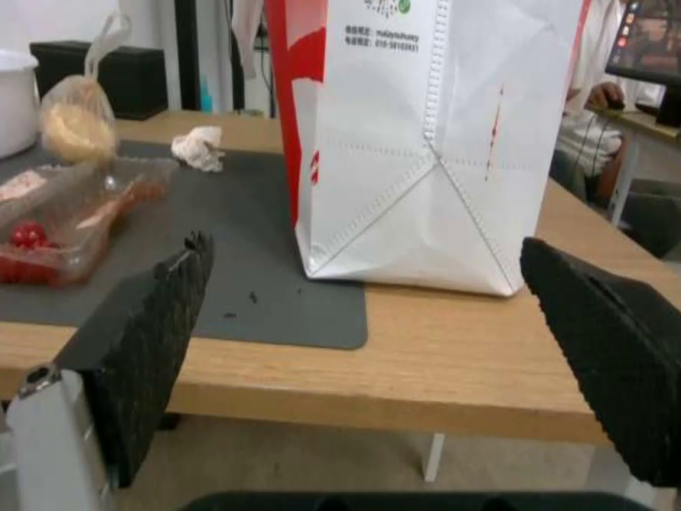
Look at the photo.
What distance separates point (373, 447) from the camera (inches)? Estimated at 47.7 inches.
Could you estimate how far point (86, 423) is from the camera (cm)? 6.6 centimeters.
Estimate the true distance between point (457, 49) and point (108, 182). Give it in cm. ~41.1 centimeters
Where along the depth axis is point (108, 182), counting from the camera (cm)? 44.6 centimeters, roughly.
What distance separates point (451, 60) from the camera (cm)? Approximately 28.9 centimeters.
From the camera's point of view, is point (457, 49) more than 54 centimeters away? No.
